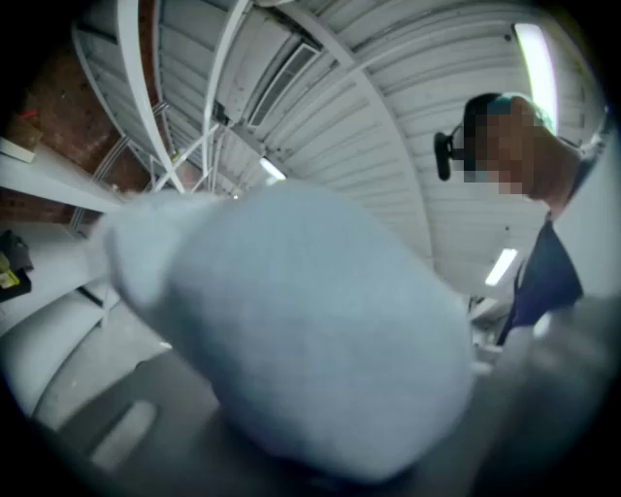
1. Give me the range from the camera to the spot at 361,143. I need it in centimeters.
146.8 centimeters.
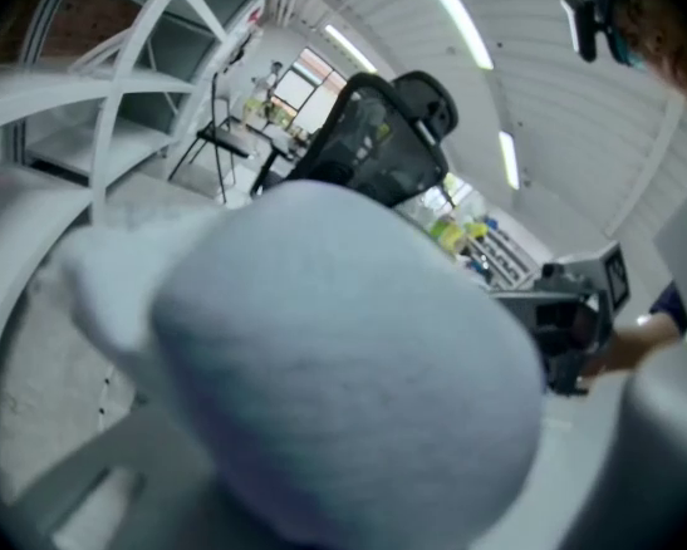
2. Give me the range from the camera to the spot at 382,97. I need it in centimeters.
41.0 centimeters.
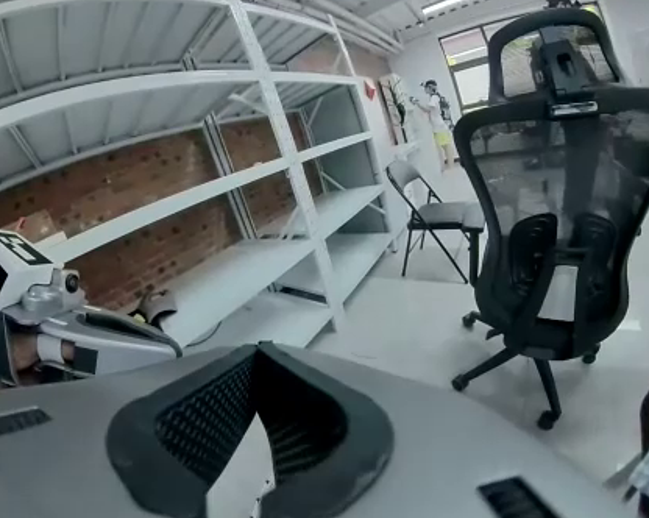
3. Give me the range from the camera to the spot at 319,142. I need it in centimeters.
195.3 centimeters.
